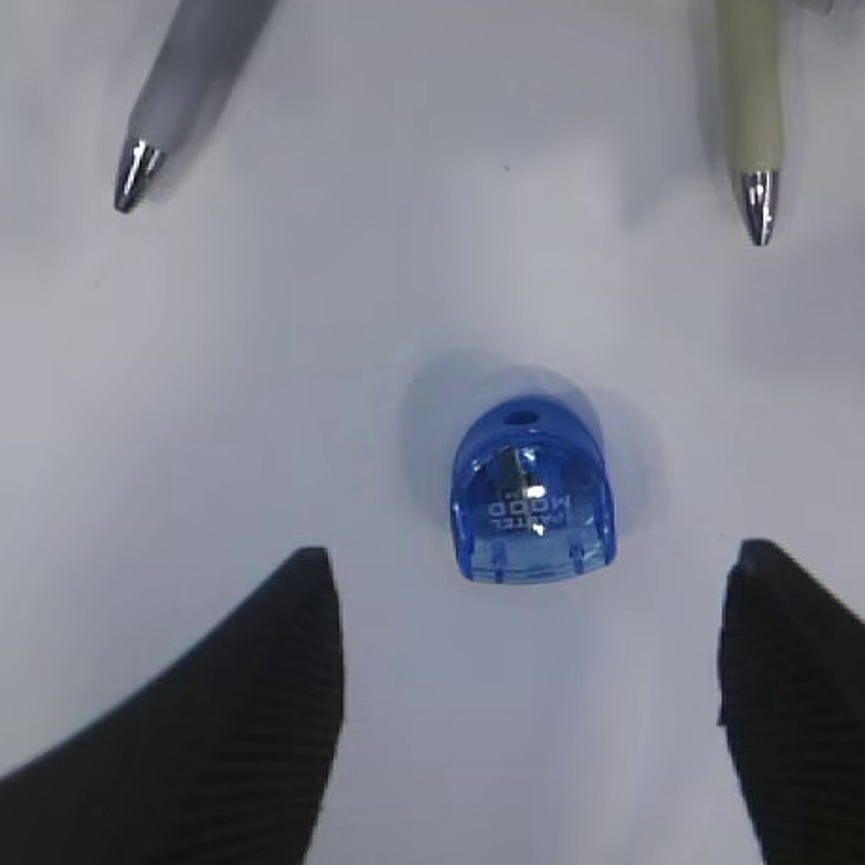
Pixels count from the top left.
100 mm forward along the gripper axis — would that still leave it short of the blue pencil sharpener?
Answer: no
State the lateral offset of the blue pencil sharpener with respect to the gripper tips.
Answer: Roughly 2 mm to the right for the blue pencil sharpener.
